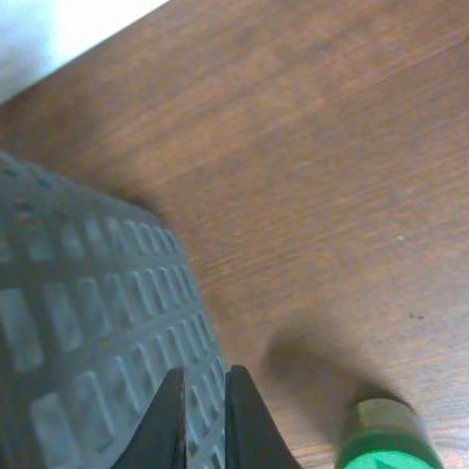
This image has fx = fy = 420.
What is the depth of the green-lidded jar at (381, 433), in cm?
26.0
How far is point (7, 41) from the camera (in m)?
0.353
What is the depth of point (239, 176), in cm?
35.3
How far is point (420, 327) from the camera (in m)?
0.310
